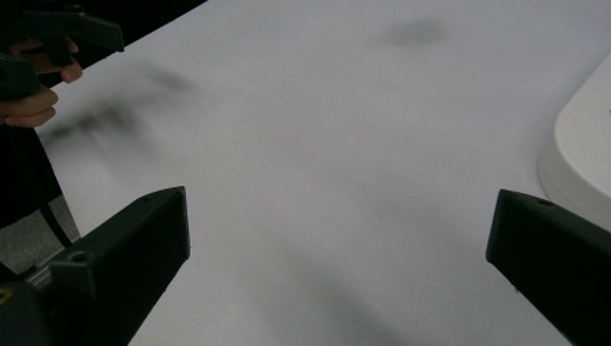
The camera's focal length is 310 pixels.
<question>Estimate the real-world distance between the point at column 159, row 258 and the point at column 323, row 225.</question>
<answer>13.2 centimeters</answer>
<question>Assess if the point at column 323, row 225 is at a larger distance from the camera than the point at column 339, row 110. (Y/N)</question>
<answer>N</answer>
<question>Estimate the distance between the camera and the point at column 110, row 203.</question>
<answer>26.9 centimeters</answer>
